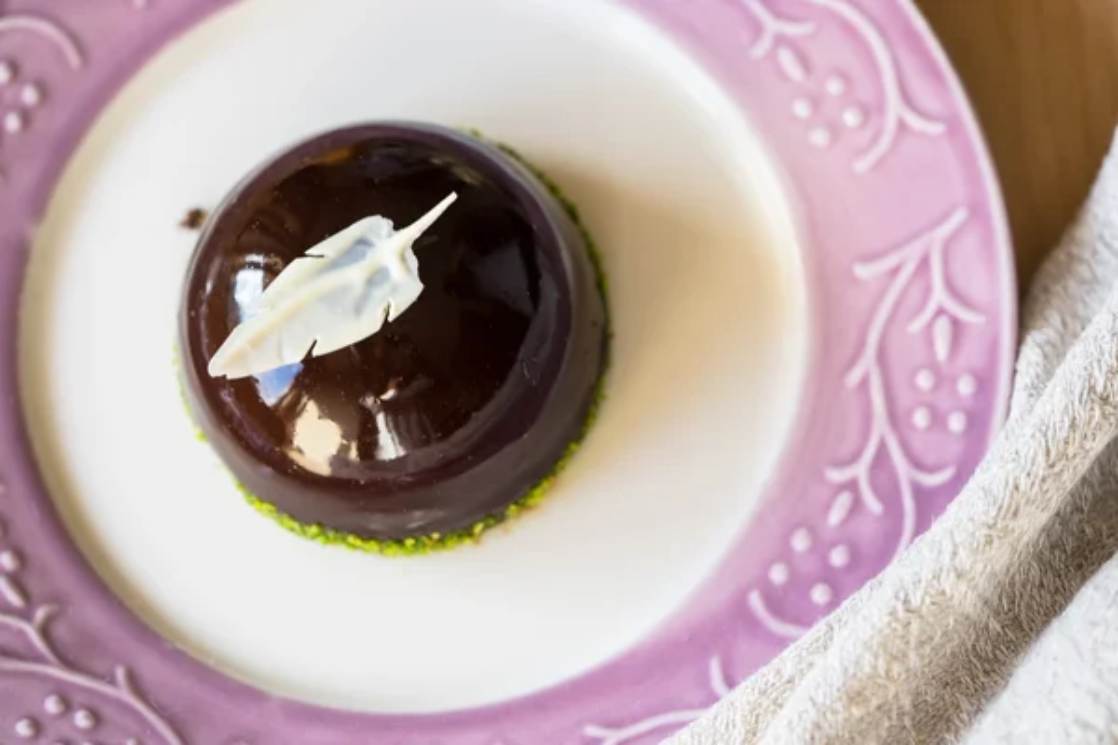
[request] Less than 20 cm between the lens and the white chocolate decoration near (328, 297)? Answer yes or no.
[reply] No.
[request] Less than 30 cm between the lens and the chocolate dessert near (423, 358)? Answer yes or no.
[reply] No.
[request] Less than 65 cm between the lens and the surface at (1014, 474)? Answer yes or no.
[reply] Yes.
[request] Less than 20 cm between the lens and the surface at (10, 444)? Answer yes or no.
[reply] No.
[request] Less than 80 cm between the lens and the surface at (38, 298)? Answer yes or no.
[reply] Yes.
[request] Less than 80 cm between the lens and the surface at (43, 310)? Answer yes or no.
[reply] Yes.
